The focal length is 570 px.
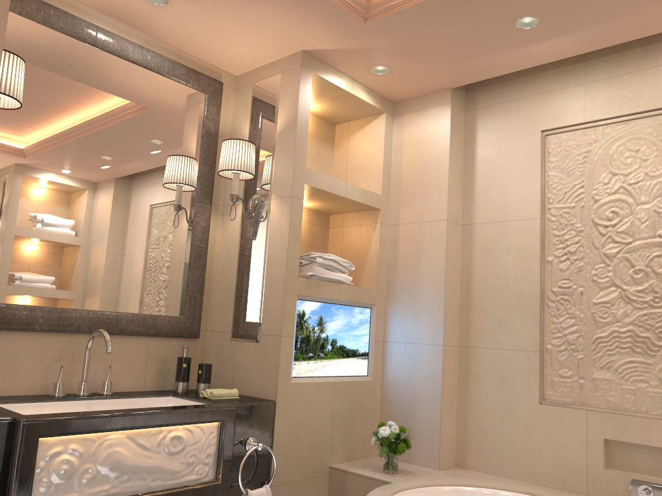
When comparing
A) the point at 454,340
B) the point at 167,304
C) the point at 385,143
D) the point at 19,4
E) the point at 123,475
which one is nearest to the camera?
the point at 123,475

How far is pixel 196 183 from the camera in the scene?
2.83m

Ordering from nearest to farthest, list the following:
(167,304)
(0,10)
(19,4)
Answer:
(0,10) < (19,4) < (167,304)

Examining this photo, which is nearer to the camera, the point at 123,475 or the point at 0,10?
the point at 0,10

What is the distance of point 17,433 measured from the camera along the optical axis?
5.52 feet

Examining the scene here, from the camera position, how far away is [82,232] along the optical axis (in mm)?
2387

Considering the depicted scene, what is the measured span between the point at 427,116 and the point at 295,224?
41.2 inches

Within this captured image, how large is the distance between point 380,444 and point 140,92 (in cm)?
200

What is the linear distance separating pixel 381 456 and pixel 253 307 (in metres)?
0.91

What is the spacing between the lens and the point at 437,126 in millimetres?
3087

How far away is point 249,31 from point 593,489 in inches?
99.1

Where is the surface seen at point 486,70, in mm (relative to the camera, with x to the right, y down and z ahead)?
(771, -880, 2845)

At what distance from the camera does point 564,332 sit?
8.70ft

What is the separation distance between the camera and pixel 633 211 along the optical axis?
2535 mm

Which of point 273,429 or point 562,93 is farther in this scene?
point 562,93

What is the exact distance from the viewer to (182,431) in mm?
2124

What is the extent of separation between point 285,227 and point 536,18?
1.39m

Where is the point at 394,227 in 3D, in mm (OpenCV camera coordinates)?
(352, -116, 3173)

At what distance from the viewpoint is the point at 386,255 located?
3.17 meters

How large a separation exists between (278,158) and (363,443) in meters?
1.50

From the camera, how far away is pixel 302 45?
2708 mm

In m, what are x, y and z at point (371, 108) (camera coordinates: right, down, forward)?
(0.23, -0.78, 3.21)

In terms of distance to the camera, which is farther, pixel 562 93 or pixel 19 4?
pixel 562 93
